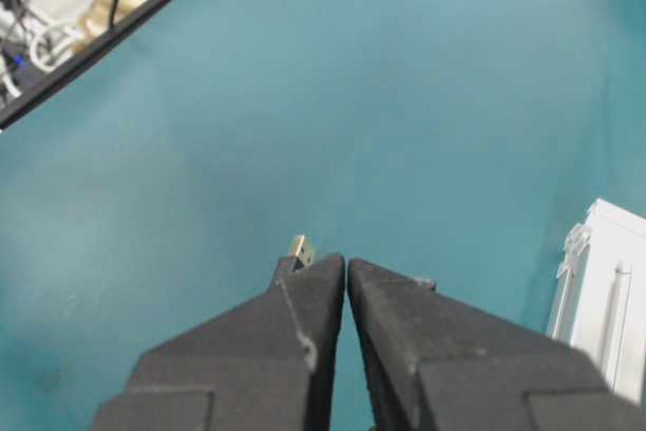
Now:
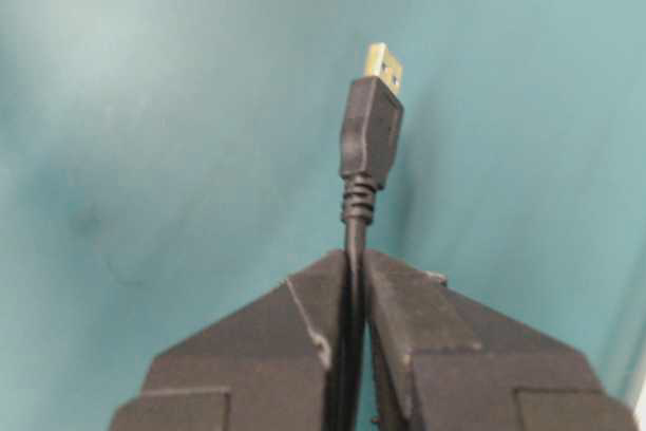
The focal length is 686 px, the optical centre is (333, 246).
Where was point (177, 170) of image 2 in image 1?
[125, 340]
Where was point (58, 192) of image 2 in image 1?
[27, 358]
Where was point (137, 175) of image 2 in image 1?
[92, 345]
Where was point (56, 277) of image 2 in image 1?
[19, 425]
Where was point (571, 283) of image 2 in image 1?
hidden
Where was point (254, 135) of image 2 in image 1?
[188, 313]
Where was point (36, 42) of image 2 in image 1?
[19, 248]
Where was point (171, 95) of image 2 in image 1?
[123, 285]
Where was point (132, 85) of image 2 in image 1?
[92, 277]
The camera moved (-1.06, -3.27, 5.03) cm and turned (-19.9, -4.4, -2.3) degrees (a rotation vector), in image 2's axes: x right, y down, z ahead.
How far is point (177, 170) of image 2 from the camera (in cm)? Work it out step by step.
In image 1: (125, 340)
Lens distortion: small
With the camera's turn undone = (125, 340) rotated by (19.9, 4.4, 2.3) degrees = (180, 92)
Shift in y = 92 - 170 = -78 px
Pixels from centre = 92 - 246 = -154 px
Depth = (focal length · move down - pixels from centre · move ahead) / shift = (686 · (-3.27) - (-154) · 5.03) / (-78) = (-2243.22 - (-774.62)) / (-78) = -1468.6 / (-78) = 18.8 cm
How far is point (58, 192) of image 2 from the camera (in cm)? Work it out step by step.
In image 1: (27, 358)
Lens distortion: small
With the camera's turn undone = (27, 358) rotated by (19.9, 4.4, 2.3) degrees = (87, 106)
Shift in y = 106 - 192 = -86 px
Pixels from centre = 106 - 246 = -140 px
Depth = (focal length · move down - pixels from centre · move ahead) / shift = (686 · (-3.27) - (-140) · 5.03) / (-86) = (-2243.22 - (-704.2)) / (-86) = -1539.02 / (-86) = 17.9 cm
